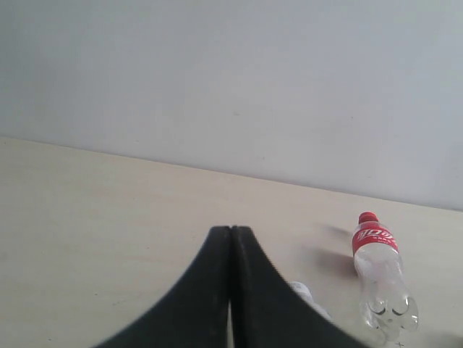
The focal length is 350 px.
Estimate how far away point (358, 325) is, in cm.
41.6
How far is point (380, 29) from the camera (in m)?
0.645
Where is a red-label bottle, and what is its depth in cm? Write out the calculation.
Pixel: (380, 269)
Opposite edges: (360, 282), (403, 268)
Apparent size = √((403 − 360)² + (282 − 268)²) = 45 px
True size ≈ 5.1 cm
Depth = focal length × true size / apparent size = 350 × 5.1 / 45 = 39.7 cm
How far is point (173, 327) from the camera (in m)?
0.063
